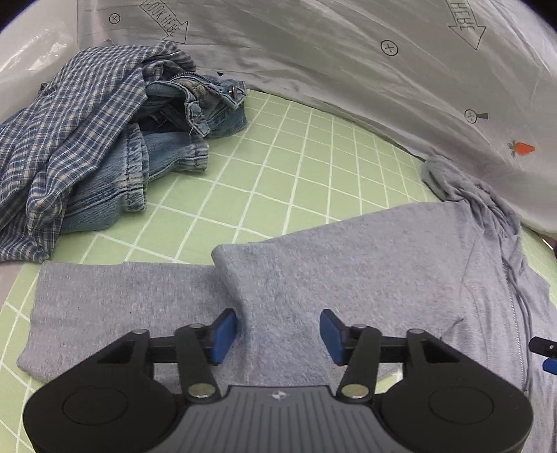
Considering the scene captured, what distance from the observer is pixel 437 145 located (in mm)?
392

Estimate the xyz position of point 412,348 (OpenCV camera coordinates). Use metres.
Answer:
(0.048, 0.034, 0.079)

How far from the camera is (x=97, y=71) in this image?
161 mm

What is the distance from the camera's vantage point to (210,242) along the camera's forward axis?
0.667 ft

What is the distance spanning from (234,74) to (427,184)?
380 mm

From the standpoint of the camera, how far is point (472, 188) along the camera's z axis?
1.017 ft

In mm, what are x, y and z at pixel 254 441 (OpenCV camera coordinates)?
(-5, 39, 44)

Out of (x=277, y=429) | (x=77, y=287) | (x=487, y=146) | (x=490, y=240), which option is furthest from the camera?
(x=487, y=146)

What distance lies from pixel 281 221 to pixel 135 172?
135mm

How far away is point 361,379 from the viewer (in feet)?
0.212

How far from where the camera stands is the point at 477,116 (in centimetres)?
31.1

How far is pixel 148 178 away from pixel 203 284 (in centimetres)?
11.3

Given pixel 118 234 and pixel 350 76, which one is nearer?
pixel 118 234

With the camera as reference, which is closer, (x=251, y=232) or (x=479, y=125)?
(x=251, y=232)

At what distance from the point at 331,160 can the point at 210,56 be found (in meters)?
0.312

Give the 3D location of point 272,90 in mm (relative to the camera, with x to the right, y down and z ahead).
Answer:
(-10, -285, 387)

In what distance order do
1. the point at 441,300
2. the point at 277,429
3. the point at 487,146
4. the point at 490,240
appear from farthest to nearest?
the point at 487,146 > the point at 490,240 > the point at 441,300 > the point at 277,429

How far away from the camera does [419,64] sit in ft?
0.929

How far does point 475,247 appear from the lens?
0.923 feet

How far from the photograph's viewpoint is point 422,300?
22.2 cm

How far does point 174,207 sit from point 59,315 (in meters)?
0.136

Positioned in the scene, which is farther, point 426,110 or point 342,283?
point 426,110

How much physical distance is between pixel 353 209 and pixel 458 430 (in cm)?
25.0
